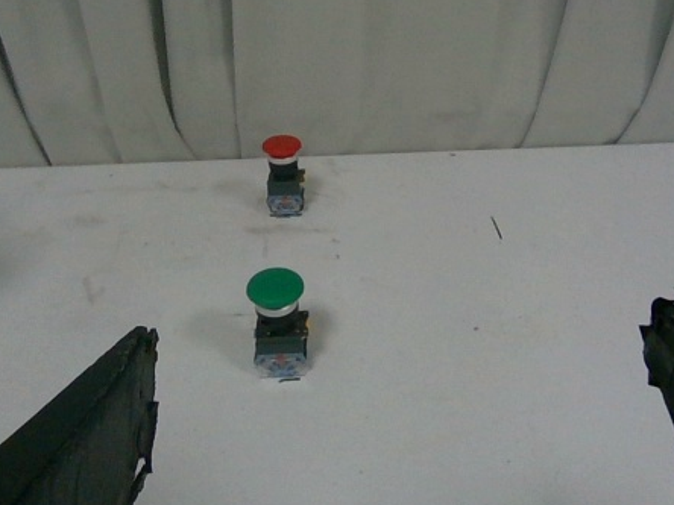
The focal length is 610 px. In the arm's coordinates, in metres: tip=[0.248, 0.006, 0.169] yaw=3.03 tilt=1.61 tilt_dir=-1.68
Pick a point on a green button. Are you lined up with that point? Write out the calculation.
Green button: at (274, 288)
Going straight down, the gripper lands: below the picture
Offset right in the picture: about -0.051 m
Offset up in the picture: about 0.244 m
Picture right, in the arm's axes = (cos(yaw), sin(yaw)) = (cos(3.03), sin(3.03)) = (-0.994, 0.111)
Picture up, in the arm's axes = (-sin(yaw), cos(yaw)) = (-0.111, -0.994)
Move = offset right * picture right + offset up * picture up = -0.051 * (-0.994, 0.111) + 0.244 * (-0.111, -0.994) = (0.024, -0.248) m
Goal = tip + move = (0.248, 0.006) + (0.024, -0.248) = (0.272, -0.242) m
Length of the move = sqrt(0.024^2 + (-0.248)^2) = 0.249 m
Lined up (within 0.02 m)? 0.249 >= 0.02, so no
